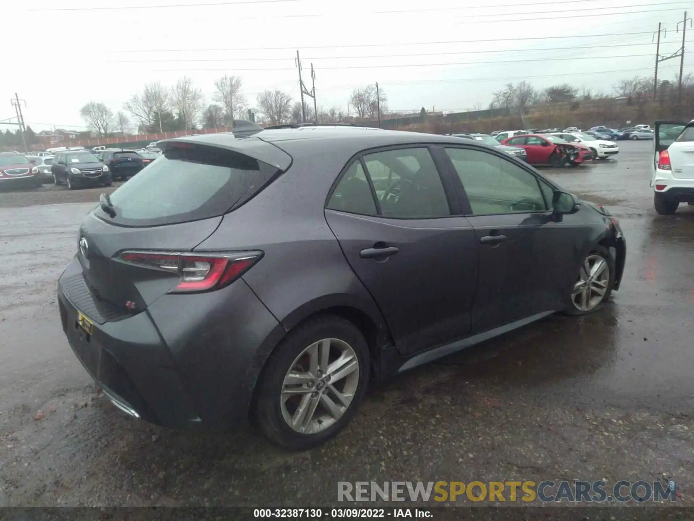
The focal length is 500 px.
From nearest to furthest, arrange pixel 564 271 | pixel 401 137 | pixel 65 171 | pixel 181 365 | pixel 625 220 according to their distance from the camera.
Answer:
pixel 181 365 < pixel 401 137 < pixel 564 271 < pixel 625 220 < pixel 65 171

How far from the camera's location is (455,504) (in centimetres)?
239

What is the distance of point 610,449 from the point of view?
2.72 metres

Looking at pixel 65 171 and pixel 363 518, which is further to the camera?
pixel 65 171

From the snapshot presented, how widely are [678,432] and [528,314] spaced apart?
4.04 feet

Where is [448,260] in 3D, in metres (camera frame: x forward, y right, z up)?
(3.13, 0.63, 0.00)

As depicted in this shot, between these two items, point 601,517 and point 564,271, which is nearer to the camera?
point 601,517

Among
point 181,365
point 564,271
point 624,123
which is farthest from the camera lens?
point 624,123

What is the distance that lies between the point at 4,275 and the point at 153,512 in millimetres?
5548

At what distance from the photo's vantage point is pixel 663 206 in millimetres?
9328

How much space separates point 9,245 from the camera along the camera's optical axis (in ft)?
28.2

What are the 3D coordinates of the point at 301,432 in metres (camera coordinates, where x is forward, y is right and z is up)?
(2.68, -0.24, -0.91)

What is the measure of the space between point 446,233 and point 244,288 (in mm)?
1389

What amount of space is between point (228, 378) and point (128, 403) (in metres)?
0.55

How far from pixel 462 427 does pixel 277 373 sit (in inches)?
46.7

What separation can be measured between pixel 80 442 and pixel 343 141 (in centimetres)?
231

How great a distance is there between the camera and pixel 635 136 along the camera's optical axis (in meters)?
52.2

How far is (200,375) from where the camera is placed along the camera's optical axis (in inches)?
91.0

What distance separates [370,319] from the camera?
9.26 feet

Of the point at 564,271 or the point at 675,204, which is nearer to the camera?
the point at 564,271

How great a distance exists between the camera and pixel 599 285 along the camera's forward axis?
4.48 metres

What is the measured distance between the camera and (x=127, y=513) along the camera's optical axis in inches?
92.2

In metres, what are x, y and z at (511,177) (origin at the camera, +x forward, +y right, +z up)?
(3.81, 1.24, 0.63)
